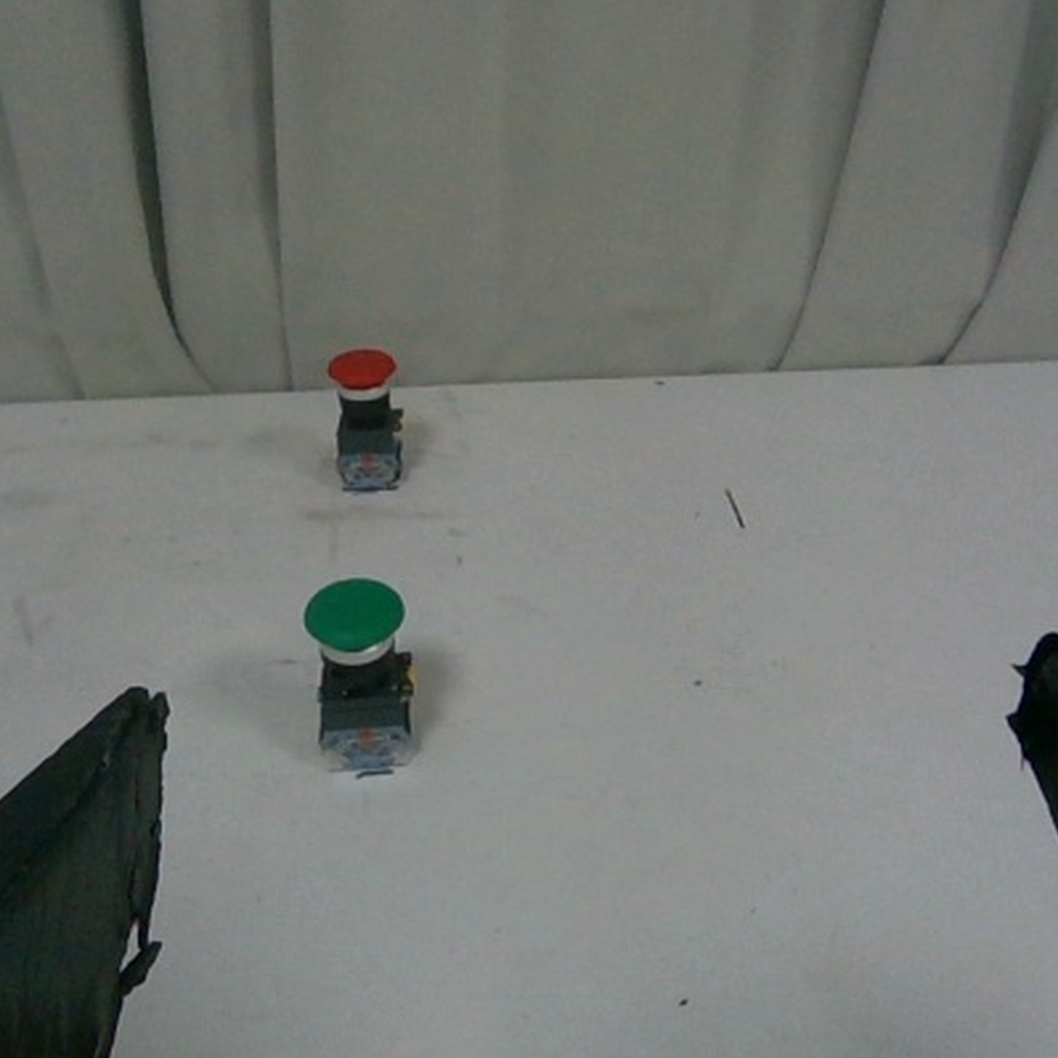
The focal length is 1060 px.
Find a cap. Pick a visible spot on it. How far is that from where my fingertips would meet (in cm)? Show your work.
Where the fingertips would meet: at (551, 692), depth: about 10.0 cm
Cap: at (351, 616), depth: about 39.9 cm
Forward = object depth - fingertip depth = 39.9 - 10.0 = 29.9 cm
Right of the fingertips: about -5.2 cm
Down from the fingertips: about 3.8 cm
Distance = sqrt(forward^2 + right^2 + down^2) = sqrt(29.9^2 + (-5.2)^2 + 3.8^2) = 30.6 cm
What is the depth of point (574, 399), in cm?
70.6
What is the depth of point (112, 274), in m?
0.653
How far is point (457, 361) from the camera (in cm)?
71.3
